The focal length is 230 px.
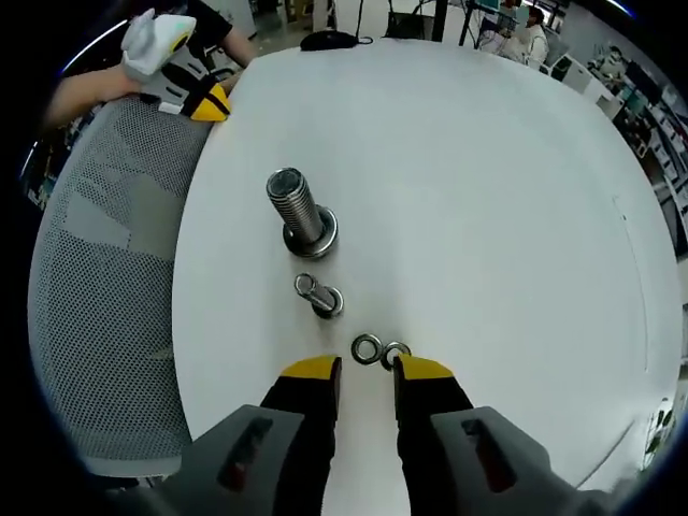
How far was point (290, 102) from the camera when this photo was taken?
0.724 ft

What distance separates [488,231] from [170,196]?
31.8cm

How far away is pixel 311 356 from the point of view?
0.435 feet

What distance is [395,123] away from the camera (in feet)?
0.655

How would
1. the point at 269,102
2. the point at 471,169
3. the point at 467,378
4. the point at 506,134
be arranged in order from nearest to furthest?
1. the point at 467,378
2. the point at 471,169
3. the point at 506,134
4. the point at 269,102

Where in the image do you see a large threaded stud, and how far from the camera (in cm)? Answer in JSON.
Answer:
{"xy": [299, 210], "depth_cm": 10.6}

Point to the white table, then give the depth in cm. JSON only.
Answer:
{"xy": [484, 183], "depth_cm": 17.3}

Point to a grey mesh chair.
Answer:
(109, 269)

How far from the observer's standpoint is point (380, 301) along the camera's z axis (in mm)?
143

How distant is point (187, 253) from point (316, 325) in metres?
0.132

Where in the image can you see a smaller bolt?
[319, 295]

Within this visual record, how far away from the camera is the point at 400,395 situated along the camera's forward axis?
0.254 ft

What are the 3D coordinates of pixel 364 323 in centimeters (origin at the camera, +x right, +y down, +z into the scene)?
(0.6, 4.1, 13.9)

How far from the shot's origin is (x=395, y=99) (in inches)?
8.50

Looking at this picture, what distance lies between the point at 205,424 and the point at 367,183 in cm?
23.7

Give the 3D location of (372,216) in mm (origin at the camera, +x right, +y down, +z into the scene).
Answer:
(12, -30, 163)

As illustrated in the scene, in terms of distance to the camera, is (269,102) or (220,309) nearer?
(220,309)

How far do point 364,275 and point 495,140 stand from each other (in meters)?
0.213

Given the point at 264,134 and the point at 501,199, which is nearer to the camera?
the point at 501,199

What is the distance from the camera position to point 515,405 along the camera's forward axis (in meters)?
0.111

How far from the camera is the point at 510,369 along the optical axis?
0.122m
